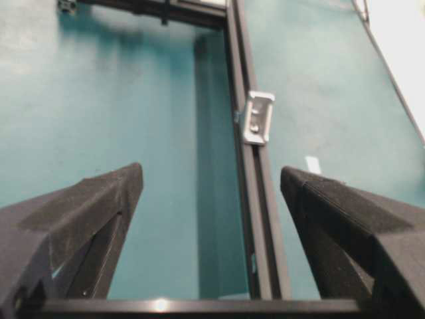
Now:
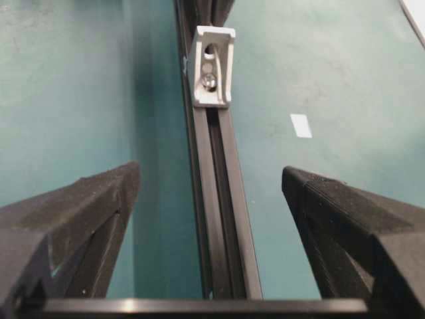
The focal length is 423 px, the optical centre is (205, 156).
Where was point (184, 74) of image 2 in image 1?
[236, 122]
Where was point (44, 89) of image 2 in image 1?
[139, 126]
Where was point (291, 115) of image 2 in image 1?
[307, 157]
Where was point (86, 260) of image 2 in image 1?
on the gripper
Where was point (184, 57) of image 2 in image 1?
[237, 111]
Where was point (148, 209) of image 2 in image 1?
[208, 209]
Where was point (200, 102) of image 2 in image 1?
[248, 140]
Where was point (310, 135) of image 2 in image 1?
[319, 172]
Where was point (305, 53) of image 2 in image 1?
[317, 114]
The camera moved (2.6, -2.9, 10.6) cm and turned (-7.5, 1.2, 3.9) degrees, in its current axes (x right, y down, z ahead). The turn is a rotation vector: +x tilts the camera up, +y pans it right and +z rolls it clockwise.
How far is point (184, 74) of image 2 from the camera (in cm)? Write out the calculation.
Same point in image 1: (236, 122)
Lens distortion: small
Corrected for the turn = (236, 122) rotated by (7.5, -1.2, -3.9) degrees = (223, 64)
Disparity in x = 223 - 184 = 39 px
Pixels from centre = 223 - 205 = 18 px
Depth = (focal length × move right - pixels from centre × move ahead) / disparity = (423 × 2.6 - 18 × 10.6) / 39 = (1099.8 - 190.8) / 39 = 909 / 39 = 23.3 cm
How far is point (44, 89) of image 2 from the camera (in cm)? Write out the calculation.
Same point in image 1: (139, 126)
Lens distortion: small
Corrected for the turn = (139, 126) rotated by (7.5, -1.2, -3.9) degrees = (125, 74)
Disparity in x = 125 - 44 = 81 px
Pixels from centre = 125 - 205 = -80 px
Depth = (focal length × move right - pixels from centre × move ahead) / disparity = (423 × 2.6 - (-80) × 10.6) / 81 = (1099.8 - (-848)) / 81 = 1947.8 / 81 = 24.0 cm
